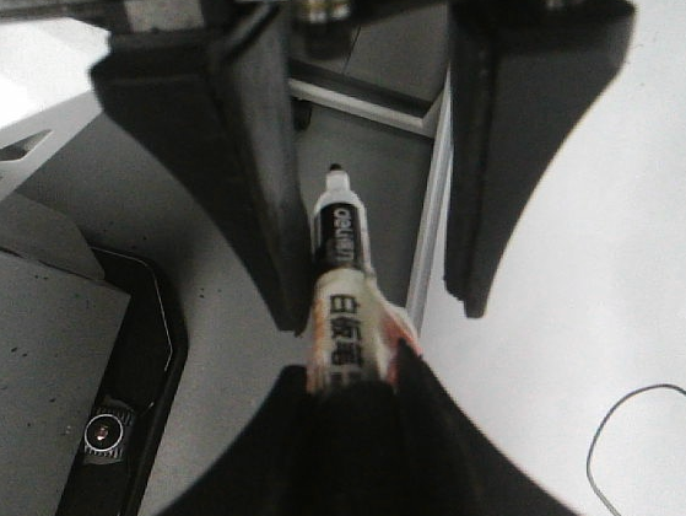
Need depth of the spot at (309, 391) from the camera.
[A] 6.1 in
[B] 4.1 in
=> [B]
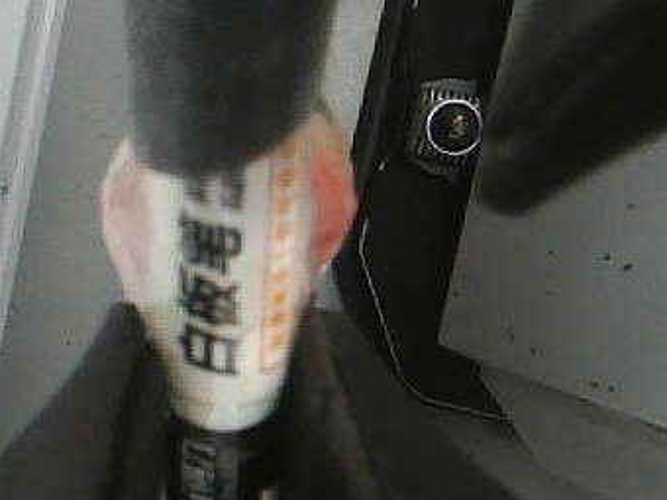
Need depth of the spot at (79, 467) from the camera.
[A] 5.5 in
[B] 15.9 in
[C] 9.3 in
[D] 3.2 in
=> [D]
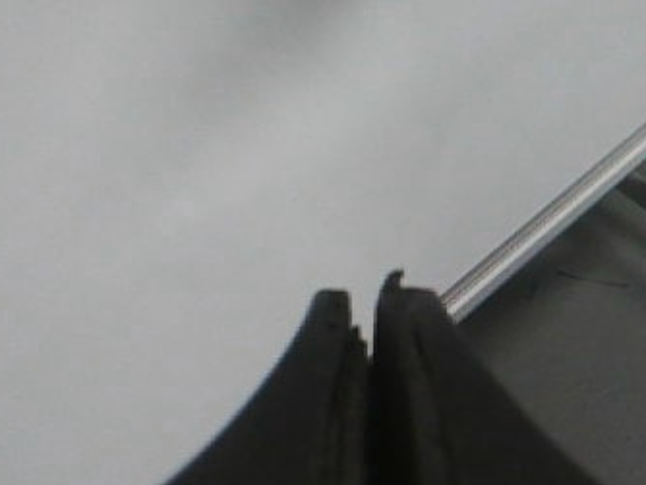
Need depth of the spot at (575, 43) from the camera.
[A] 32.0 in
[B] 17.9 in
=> [B]
